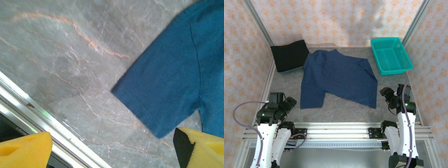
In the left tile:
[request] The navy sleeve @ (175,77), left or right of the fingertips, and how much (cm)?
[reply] For the navy sleeve @ (175,77): 13.1 centimeters to the right.
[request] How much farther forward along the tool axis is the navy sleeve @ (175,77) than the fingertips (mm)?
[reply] Looks like 195 millimeters.
